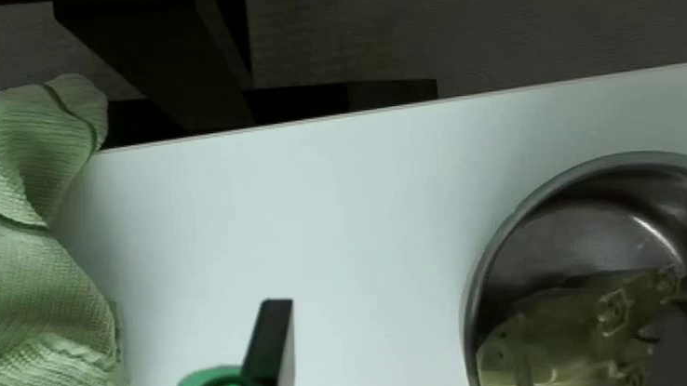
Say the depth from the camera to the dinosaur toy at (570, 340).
Roughly 262 millimetres.
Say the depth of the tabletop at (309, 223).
Roughly 352 millimetres.
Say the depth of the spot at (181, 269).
Roughly 349 millimetres.
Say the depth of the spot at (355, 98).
Roughly 979 millimetres.
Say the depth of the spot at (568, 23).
Roughly 1114 millimetres.
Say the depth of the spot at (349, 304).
Roughly 349 millimetres.
